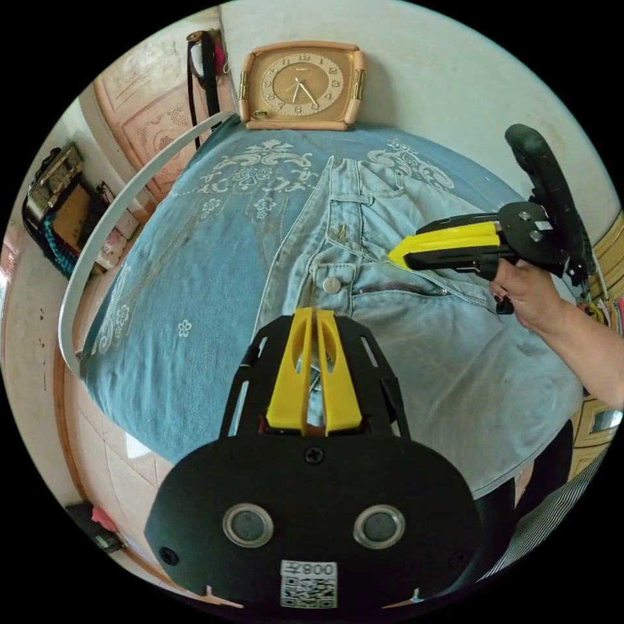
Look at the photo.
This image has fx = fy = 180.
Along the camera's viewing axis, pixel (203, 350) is 21 centimetres out.
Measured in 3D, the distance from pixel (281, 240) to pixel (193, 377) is 24 centimetres.
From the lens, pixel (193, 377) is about 20 centimetres away.
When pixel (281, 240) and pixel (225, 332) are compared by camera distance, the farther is pixel (281, 240).
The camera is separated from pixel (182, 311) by 23 centimetres.
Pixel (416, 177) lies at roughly 34 centimetres from the camera.
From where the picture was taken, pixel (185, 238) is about 27 centimetres away.
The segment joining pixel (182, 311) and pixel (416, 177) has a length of 59 centimetres.
